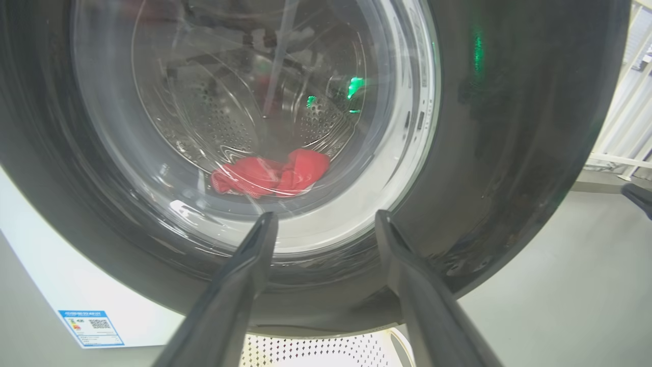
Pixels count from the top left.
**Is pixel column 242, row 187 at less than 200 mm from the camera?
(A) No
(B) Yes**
A

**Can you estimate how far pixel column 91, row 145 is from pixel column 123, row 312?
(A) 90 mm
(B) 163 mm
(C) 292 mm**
C

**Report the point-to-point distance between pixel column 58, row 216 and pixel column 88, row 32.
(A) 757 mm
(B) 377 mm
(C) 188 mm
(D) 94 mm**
C

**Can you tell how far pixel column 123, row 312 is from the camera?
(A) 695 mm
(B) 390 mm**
B

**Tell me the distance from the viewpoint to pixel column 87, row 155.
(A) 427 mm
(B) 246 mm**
B

